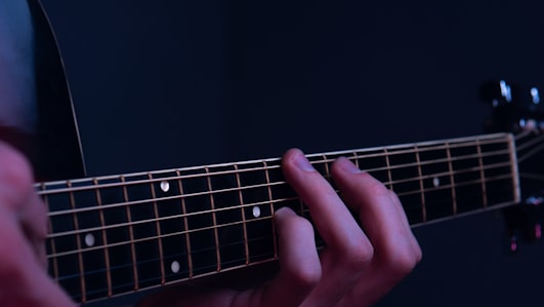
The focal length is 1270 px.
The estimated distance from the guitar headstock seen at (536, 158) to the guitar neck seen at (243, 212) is 38.9 cm.
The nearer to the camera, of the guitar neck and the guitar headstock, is the guitar neck.
